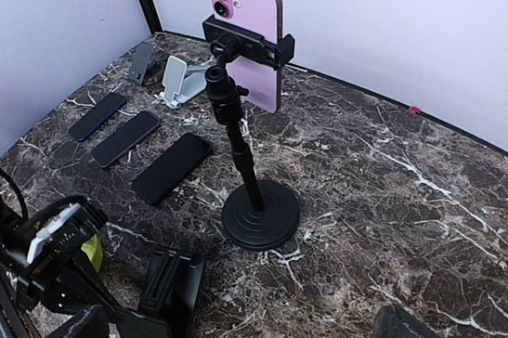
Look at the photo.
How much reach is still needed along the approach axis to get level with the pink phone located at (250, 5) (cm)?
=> 20.6cm
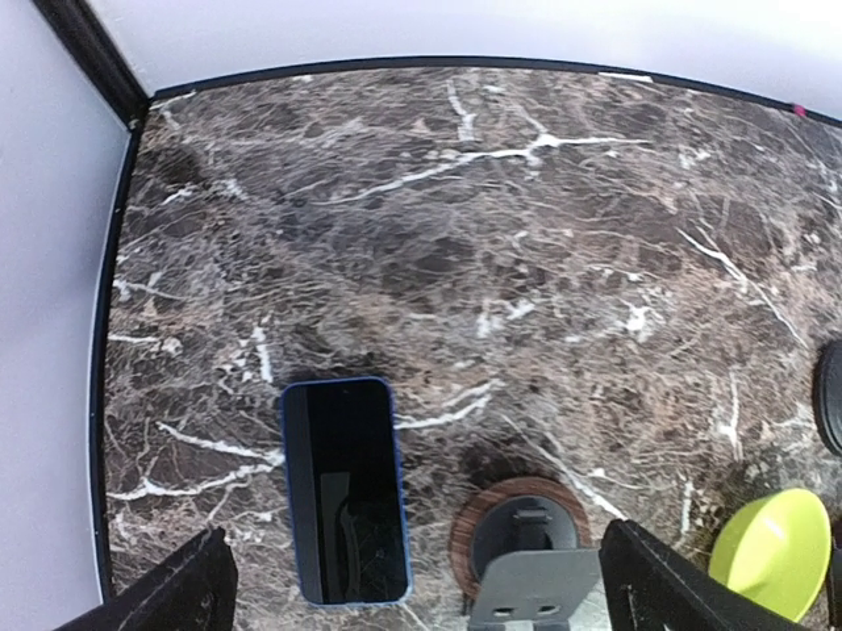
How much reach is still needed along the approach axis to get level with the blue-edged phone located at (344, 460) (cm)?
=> 14.7cm
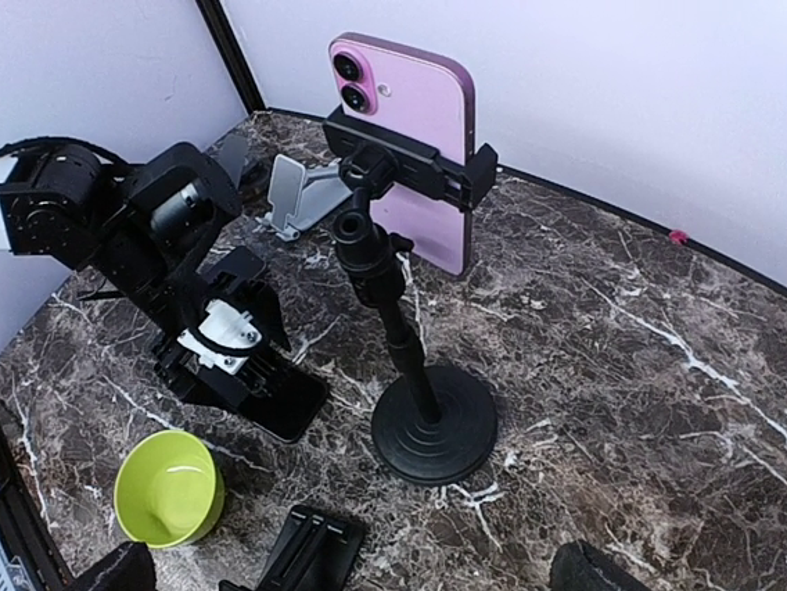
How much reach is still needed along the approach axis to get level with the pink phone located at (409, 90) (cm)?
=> 14.2cm
